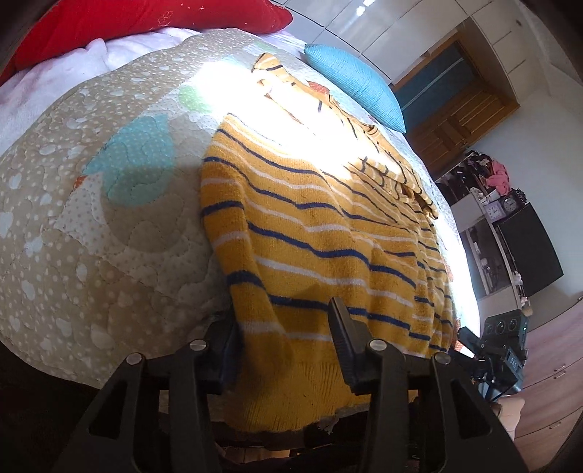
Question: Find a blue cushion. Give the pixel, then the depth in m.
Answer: [356, 84], 0.54 m

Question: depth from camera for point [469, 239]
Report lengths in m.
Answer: Somewhere near 1.33 m.

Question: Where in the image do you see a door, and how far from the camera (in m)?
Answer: [462, 120], 1.92 m

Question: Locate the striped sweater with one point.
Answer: [328, 232]

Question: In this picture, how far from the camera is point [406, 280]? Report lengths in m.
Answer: It's about 0.18 m away.

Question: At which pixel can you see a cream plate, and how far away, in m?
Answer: The camera can't see the cream plate from here.

